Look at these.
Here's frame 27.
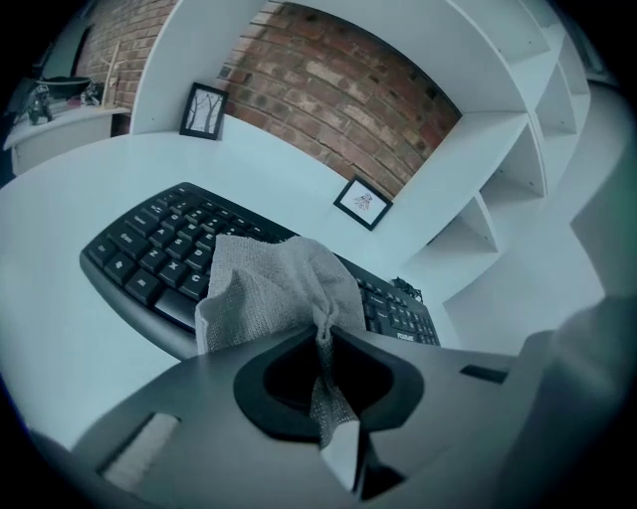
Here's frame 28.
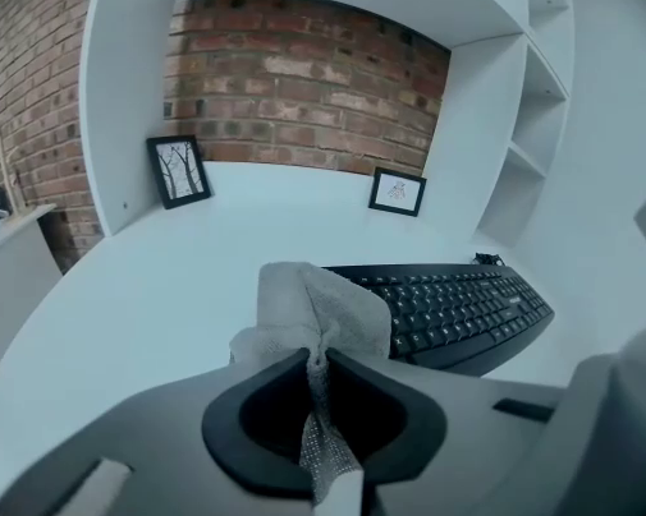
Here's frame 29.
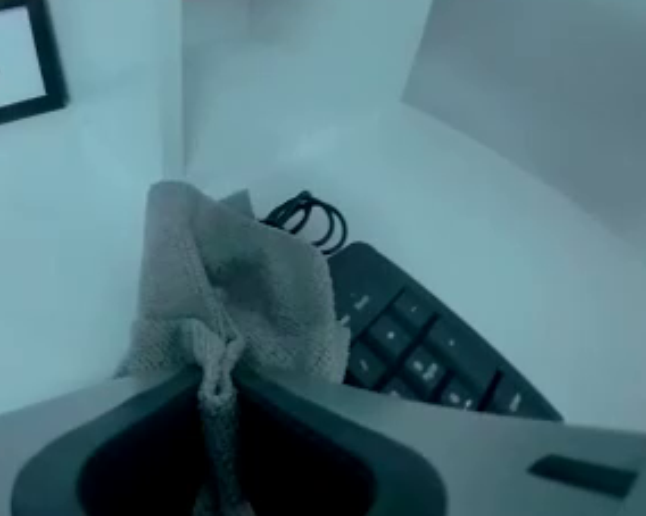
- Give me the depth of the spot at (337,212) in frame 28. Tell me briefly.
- Roughly 438 mm.
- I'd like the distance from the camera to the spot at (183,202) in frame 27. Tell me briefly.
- Looks like 115 mm.
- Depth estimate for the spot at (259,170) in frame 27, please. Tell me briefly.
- Close to 319 mm.
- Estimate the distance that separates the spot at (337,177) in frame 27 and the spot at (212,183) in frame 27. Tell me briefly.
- Roughly 348 mm.
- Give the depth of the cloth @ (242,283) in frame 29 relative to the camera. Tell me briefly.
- Somewhere near 132 mm.
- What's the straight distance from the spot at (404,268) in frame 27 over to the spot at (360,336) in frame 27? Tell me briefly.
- ~379 mm
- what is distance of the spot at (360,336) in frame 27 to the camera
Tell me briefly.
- Depth: 83 mm.
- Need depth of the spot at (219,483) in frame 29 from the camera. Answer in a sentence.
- The depth is 103 mm.
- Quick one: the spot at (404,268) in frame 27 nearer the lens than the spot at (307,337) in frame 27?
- no
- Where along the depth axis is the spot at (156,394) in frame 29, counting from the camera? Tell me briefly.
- Looks like 83 mm.
